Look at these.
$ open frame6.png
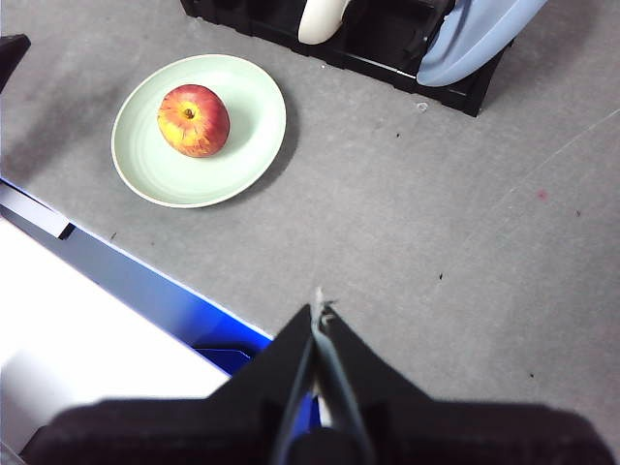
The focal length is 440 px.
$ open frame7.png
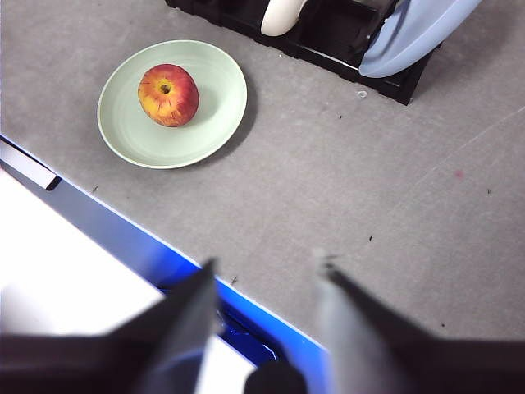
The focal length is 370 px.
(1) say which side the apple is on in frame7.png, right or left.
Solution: Left.
